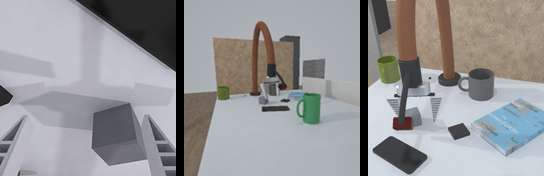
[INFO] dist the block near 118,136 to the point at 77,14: 10.2 centimetres
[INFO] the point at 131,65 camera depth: 12.6 centimetres
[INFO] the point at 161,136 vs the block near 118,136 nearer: The point at 161,136
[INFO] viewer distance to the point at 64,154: 23.9 centimetres
